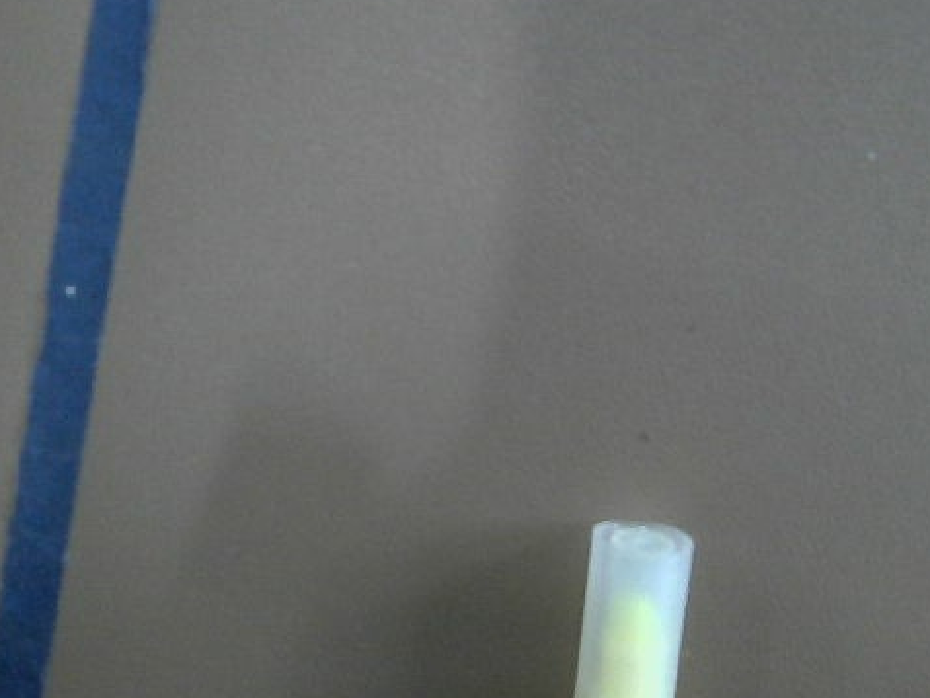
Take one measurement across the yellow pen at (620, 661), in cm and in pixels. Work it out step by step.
Actual size ≈ 1.5 cm
Endpoints: (578, 657), (677, 668)
Size in pixels = √((677 − 578)² + (668 − 657)²) = 100 px
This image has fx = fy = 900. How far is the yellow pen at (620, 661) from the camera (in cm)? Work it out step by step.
Distance = focal length × actual size ÷ size in pixels = 900 × 1.5 ÷ 100 = 13.5 cm
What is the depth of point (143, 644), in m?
0.150
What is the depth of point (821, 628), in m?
0.148
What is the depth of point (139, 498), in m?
0.147
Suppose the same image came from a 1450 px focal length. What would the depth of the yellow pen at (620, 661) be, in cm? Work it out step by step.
Distance = focal length × actual size ÷ size in pixels = 1450 × 1.5 ÷ 100 = 21.8 cm
